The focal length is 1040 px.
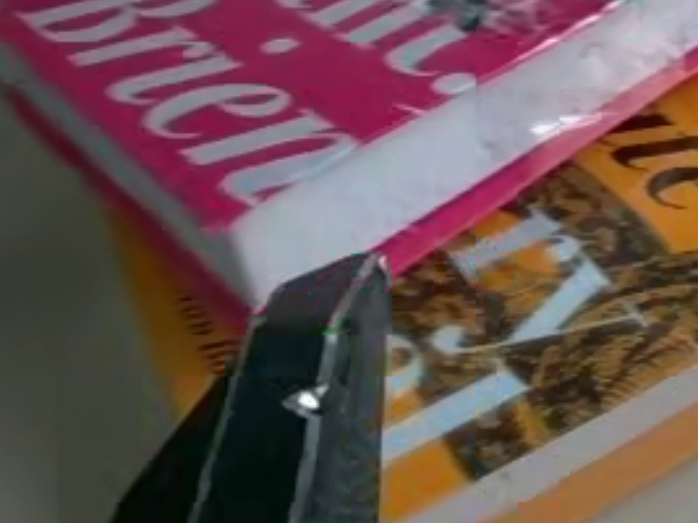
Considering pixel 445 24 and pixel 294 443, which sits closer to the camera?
pixel 294 443

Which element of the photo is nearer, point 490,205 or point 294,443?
point 294,443

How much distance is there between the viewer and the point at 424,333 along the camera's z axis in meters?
0.18

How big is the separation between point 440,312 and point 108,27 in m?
0.09

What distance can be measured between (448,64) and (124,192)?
0.06 m

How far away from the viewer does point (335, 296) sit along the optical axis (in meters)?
0.09

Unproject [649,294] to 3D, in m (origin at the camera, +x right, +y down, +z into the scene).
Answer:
(0.052, 0.006, 0.175)

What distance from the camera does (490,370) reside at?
6.71 inches

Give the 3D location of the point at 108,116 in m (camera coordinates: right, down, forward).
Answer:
(-0.042, -0.026, 0.186)

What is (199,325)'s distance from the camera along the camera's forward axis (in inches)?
7.53

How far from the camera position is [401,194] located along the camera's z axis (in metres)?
0.17

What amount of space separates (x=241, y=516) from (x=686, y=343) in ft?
0.39

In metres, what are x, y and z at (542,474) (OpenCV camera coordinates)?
(0.031, 0.034, 0.165)

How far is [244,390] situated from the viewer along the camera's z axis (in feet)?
0.24

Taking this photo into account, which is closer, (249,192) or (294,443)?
(294,443)

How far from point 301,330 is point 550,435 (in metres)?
0.09

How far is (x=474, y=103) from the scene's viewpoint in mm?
173

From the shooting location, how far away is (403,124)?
0.17 meters

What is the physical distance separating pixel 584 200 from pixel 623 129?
0.070 feet

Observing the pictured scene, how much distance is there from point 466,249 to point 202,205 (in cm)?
5.2

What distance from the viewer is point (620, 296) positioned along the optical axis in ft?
0.58
